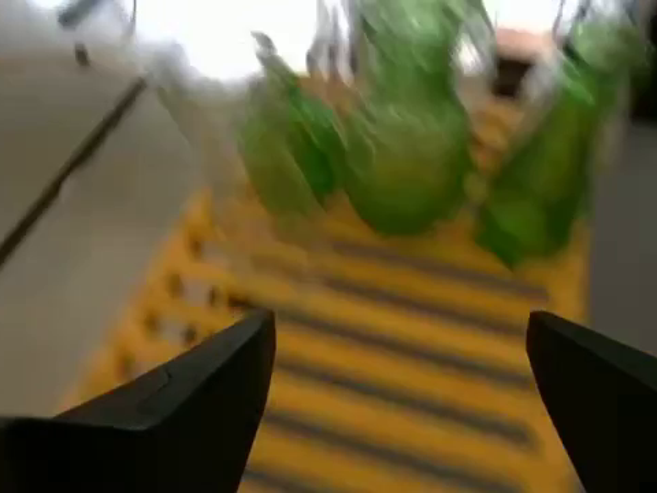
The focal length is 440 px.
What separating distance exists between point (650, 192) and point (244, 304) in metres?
0.48

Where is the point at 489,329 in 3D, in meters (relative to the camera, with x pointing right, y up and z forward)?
(0.089, -0.046, 0.237)

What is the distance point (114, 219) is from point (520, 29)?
1.47m

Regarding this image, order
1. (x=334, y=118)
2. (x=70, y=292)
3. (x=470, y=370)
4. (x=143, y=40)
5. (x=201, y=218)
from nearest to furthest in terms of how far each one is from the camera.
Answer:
1. (x=470, y=370)
2. (x=334, y=118)
3. (x=201, y=218)
4. (x=70, y=292)
5. (x=143, y=40)

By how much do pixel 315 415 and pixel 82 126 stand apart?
6.840 ft

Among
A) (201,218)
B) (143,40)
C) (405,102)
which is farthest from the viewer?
(143,40)

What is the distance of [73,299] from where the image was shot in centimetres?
147.3

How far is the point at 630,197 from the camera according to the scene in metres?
0.47

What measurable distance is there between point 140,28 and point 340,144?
2482mm

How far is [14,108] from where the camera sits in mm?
2031

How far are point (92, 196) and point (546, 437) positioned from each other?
1.82 meters

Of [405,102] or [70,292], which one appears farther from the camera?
[70,292]

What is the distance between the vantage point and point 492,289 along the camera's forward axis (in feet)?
0.82

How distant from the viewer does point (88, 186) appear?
174.0cm

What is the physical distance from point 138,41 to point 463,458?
2521 mm

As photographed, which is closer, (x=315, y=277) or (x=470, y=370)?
(x=470, y=370)

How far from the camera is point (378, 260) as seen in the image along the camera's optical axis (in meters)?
0.27

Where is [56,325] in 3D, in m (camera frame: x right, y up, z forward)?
(-0.845, -0.246, 1.428)

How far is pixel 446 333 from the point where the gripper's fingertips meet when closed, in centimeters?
14.1

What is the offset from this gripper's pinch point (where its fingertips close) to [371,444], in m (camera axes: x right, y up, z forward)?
(0.003, -0.075, 0.102)

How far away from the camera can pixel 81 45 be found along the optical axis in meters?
2.25

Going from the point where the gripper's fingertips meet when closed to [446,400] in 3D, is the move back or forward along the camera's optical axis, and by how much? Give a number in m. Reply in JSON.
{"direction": "forward", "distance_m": 0.110}

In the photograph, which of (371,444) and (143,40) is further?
(143,40)

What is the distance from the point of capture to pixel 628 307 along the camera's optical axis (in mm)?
408

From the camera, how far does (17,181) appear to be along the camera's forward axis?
1.79 m

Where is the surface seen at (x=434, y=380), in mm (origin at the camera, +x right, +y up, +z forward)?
(55, -69, 225)

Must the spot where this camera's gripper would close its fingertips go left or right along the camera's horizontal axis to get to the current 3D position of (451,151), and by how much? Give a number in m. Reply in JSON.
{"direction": "right", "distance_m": 0.044}
